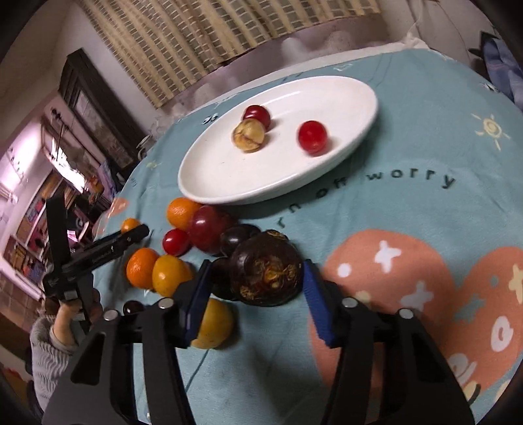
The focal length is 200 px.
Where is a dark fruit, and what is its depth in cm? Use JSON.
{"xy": [265, 273], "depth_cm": 10.2}
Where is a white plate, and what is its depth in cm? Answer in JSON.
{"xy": [216, 173], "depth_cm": 24.8}
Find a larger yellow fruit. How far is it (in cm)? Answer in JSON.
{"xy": [216, 326], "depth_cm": 10.7}
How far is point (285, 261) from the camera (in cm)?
10.8
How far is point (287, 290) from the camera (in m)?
0.106
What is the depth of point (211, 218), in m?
0.158
